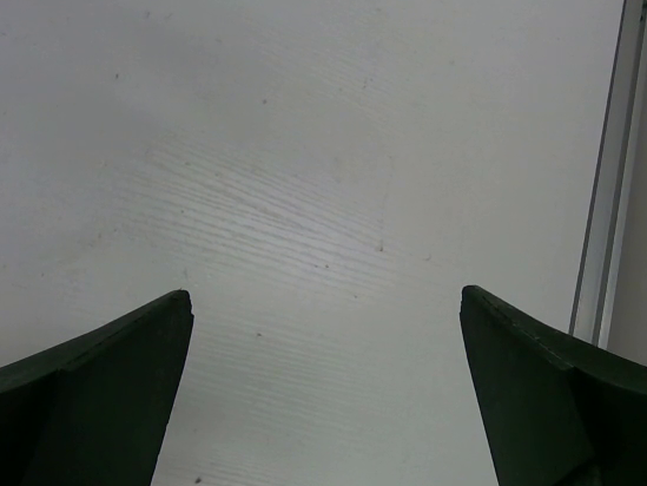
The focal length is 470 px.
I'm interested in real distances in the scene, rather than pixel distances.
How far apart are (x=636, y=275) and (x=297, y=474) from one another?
34.8cm

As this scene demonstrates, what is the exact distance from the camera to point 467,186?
13.63 inches

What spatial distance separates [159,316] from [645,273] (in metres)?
0.44

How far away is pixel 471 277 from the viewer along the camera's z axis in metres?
0.34

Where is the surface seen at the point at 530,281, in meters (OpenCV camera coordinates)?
(0.162, 0.030, 0.357)

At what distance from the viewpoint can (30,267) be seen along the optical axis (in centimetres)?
24.9

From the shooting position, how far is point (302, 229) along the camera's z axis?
0.30 m

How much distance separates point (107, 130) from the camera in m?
0.27

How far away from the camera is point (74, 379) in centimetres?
8.7

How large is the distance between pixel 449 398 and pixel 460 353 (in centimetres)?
3.2

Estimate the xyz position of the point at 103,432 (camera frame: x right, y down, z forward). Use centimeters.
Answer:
(-4.5, 3.9, 9.7)

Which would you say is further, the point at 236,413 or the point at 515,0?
the point at 515,0

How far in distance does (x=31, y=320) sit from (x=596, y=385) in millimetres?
264

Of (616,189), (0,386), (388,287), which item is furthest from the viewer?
(616,189)

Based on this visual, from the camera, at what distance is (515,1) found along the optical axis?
0.38 metres

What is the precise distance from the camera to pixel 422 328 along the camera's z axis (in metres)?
0.32

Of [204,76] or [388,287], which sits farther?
[388,287]

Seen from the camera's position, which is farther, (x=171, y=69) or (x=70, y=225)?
(x=171, y=69)

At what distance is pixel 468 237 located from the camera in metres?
0.34

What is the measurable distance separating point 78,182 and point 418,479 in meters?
0.28

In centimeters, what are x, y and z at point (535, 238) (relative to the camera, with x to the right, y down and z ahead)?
(16.9, -0.3, 36.3)

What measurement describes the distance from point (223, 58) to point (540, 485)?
283 mm

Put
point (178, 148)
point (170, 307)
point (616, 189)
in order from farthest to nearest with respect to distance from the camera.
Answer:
point (616, 189) → point (178, 148) → point (170, 307)
